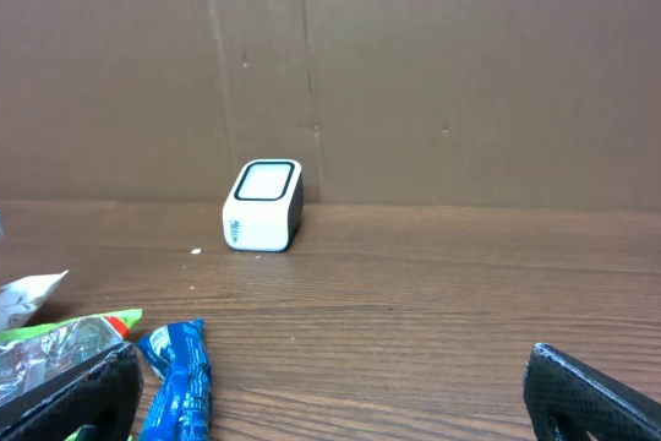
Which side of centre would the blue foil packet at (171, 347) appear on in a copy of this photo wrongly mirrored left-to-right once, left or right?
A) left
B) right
B)
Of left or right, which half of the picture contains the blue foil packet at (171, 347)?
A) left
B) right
A)
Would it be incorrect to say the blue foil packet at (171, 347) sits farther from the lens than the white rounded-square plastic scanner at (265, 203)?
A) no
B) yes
B)
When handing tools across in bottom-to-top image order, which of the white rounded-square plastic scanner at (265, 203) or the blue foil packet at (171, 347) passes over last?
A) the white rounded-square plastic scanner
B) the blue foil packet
A)
